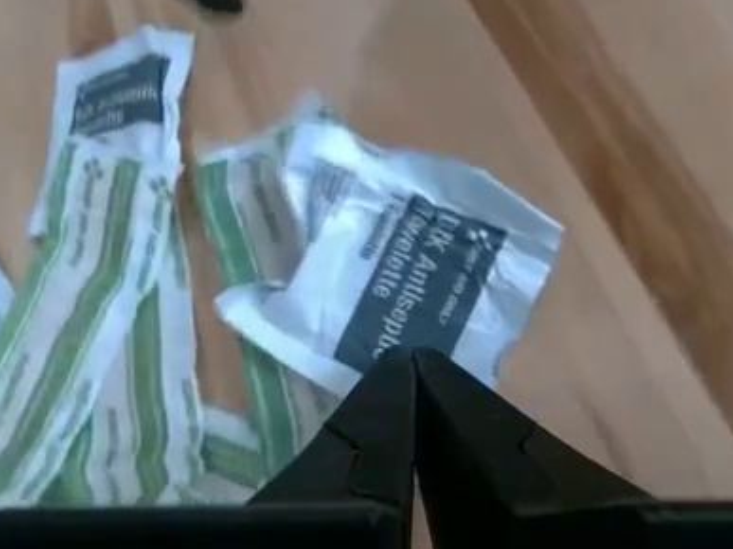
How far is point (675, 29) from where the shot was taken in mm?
116

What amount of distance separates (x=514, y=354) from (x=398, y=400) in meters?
0.033

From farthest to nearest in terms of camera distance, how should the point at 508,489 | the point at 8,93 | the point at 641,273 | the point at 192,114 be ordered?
1. the point at 8,93
2. the point at 192,114
3. the point at 641,273
4. the point at 508,489

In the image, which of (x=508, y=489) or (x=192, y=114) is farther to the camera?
(x=192, y=114)

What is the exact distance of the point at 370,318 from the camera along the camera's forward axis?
0.117 meters

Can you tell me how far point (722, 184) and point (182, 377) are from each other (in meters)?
0.109

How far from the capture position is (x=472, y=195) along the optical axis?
11.9 centimetres

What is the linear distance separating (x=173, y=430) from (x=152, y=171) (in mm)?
62

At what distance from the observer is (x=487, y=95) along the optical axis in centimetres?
12.6

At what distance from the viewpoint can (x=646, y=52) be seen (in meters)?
0.116

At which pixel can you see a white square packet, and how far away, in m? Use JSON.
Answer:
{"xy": [370, 334], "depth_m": 0.116}

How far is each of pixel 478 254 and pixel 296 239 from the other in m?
0.038

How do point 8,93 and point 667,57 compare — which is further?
point 8,93

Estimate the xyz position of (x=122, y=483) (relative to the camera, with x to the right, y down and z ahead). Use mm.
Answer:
(-50, 43, 126)

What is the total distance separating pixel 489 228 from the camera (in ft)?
0.381

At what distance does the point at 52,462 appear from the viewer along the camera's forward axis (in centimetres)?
13.3

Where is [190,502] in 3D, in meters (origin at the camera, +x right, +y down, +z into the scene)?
(-0.034, 0.044, 0.119)

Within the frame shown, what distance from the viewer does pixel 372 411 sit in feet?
0.260
